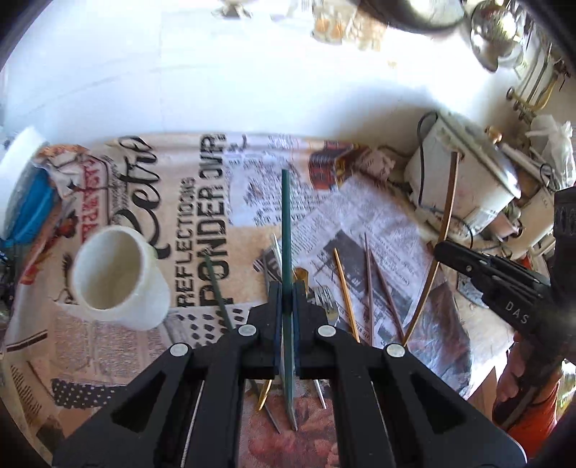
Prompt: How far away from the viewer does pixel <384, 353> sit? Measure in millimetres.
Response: about 63 millimetres

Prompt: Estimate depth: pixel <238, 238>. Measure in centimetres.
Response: about 29.6 centimetres

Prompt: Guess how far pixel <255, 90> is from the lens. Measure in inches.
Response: about 11.6 inches

